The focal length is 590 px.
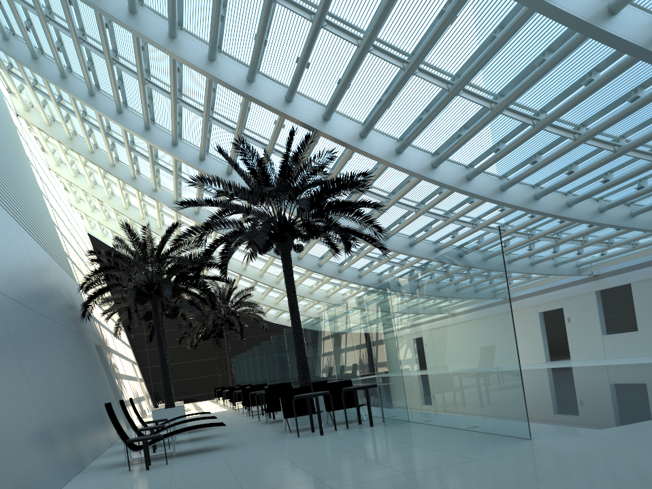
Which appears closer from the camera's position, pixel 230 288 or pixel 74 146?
pixel 74 146

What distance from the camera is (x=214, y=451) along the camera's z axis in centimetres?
1029

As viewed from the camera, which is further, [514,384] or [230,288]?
[230,288]

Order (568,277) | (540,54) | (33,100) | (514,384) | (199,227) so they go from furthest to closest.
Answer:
(33,100)
(568,277)
(199,227)
(540,54)
(514,384)

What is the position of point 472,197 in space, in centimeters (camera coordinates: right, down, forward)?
(410, -126, 1718)

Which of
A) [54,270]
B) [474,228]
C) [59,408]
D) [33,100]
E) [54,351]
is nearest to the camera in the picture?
[59,408]

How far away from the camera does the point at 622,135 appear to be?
1295cm

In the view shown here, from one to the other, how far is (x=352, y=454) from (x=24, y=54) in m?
17.5

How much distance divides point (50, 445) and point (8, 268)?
3.92 metres

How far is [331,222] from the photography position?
1344cm

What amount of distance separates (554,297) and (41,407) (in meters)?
21.6

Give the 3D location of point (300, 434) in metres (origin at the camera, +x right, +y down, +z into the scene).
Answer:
(-0.49, 3.63, 10.97)

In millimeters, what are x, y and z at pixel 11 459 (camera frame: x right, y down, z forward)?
(-3771, 2538, 6715)

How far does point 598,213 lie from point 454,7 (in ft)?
27.2

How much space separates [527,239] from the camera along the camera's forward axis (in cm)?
1917

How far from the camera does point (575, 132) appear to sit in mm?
12739

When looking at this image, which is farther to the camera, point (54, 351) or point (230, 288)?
point (230, 288)

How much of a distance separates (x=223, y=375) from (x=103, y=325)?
1741 centimetres

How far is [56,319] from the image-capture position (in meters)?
14.1

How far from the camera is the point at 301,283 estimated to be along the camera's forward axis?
3081 cm

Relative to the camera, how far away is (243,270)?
1257 inches

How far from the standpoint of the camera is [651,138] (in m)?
12.1

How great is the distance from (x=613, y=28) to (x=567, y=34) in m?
1.29
